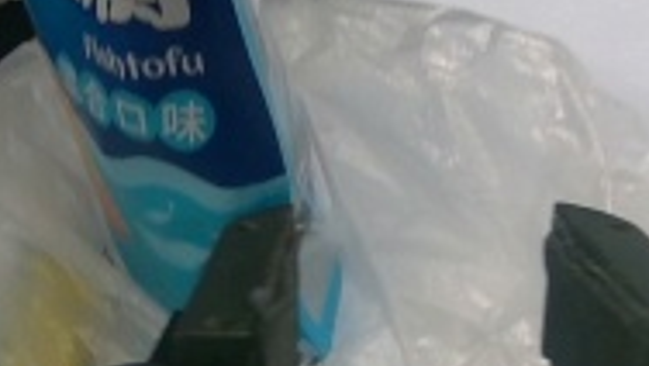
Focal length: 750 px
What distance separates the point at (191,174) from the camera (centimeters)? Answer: about 20 centimeters
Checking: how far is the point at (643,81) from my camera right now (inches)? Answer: about 13 inches
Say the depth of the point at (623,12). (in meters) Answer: about 0.39 meters
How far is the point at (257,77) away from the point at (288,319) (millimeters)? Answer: about 107 millimeters
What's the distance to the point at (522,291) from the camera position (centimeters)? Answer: about 26 centimeters
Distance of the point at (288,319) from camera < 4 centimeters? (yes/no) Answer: no
